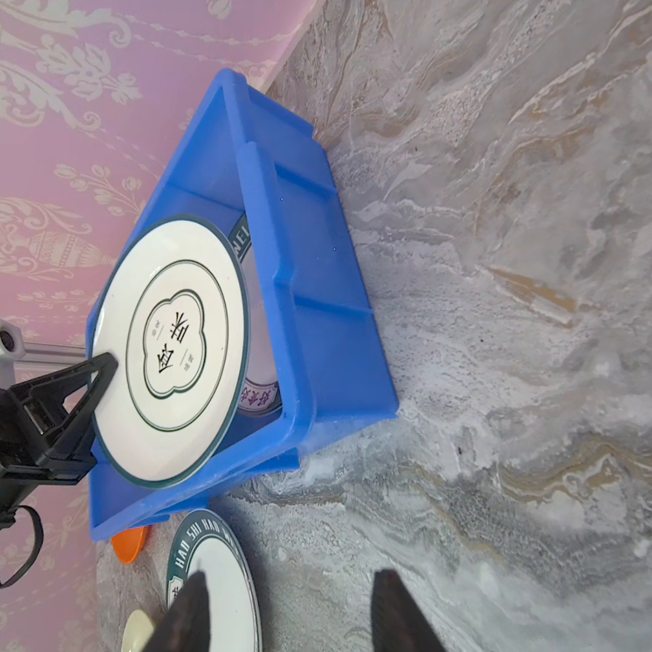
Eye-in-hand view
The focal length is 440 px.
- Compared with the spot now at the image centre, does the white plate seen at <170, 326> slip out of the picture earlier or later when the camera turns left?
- Later.
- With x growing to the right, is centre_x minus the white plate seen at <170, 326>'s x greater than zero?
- Yes.
